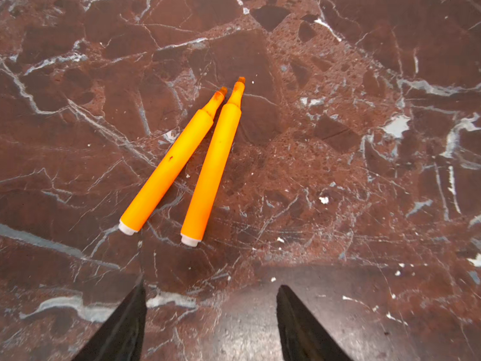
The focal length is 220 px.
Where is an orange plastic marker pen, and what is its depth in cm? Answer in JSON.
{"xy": [203, 199], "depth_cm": 15.0}
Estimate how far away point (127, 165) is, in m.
0.169
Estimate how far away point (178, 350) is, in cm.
14.7
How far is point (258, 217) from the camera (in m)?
0.158
